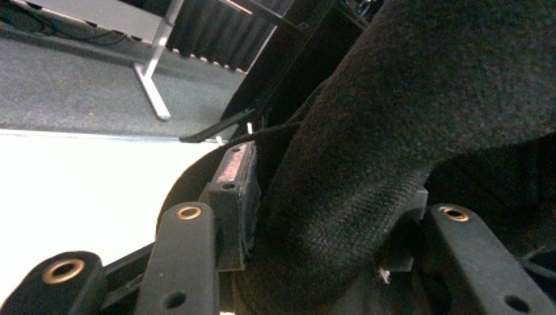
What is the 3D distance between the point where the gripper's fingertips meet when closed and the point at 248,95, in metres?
1.355

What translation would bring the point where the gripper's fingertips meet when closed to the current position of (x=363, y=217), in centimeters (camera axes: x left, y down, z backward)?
(-1.1, 0.9, 4.0)

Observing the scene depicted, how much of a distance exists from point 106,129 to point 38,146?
946 mm

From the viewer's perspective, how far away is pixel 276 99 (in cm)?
137.1

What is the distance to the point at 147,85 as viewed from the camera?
1.553m

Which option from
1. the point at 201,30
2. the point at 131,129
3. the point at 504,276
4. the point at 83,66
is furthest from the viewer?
the point at 201,30

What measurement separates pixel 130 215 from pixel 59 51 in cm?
147.4

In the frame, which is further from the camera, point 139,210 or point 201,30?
point 201,30

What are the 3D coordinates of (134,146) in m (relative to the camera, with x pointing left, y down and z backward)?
(0.236, -0.018, -0.469)

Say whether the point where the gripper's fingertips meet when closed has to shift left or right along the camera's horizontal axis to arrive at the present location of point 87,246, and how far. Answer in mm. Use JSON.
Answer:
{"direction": "left", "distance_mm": 225}

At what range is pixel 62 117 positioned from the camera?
3.698ft

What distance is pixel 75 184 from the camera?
36.2cm

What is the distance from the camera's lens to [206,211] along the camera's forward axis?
0.236 feet

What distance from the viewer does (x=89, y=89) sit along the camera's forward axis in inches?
52.12

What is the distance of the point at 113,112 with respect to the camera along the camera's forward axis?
1.307 m

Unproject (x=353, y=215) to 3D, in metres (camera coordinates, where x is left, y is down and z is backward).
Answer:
(-0.020, 0.015, -0.072)

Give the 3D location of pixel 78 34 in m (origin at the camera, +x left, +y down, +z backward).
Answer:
(1.111, -0.683, -1.574)

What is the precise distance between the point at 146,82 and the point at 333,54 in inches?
40.50

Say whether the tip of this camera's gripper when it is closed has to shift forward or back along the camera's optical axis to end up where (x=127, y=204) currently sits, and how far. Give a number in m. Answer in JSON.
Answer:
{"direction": "forward", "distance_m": 0.273}

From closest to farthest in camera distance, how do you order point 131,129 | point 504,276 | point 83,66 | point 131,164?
point 504,276
point 131,164
point 131,129
point 83,66

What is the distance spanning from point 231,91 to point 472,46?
7.291ft

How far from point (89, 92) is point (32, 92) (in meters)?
0.216

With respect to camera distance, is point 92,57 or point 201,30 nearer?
point 92,57

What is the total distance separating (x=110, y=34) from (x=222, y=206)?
6.991 ft

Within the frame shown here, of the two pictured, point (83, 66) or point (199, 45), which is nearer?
point (83, 66)

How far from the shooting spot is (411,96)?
0.074 m

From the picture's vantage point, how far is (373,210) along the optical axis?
71 mm
